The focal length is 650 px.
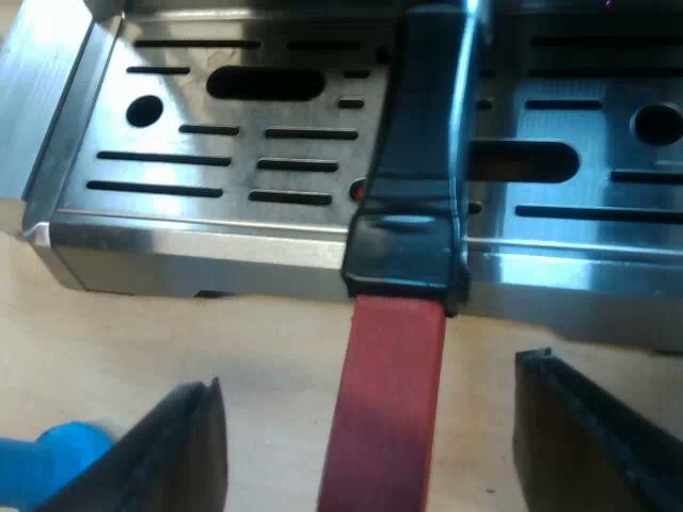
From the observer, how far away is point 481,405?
279mm

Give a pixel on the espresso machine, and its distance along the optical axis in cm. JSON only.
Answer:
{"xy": [213, 229], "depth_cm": 27.5}

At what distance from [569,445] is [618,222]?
0.538 ft

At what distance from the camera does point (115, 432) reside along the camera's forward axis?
31.0 centimetres

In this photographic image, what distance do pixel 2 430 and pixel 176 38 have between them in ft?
0.69

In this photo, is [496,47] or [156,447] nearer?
[156,447]

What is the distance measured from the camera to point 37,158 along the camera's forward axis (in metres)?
0.32

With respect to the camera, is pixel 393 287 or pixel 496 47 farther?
pixel 496 47

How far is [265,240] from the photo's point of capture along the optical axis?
0.27m

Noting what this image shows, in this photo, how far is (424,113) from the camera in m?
0.15

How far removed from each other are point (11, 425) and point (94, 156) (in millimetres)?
140

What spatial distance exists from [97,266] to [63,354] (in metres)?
0.06

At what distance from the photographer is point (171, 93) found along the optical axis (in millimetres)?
307

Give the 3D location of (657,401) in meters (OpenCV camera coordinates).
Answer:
(0.123, 0.054, 0.265)

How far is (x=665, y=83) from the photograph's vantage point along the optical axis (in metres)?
0.25

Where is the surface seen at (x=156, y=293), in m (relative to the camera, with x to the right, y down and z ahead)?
(-0.093, 0.013, 0.313)

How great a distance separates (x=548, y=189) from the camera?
248 mm

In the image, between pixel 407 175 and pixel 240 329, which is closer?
pixel 407 175
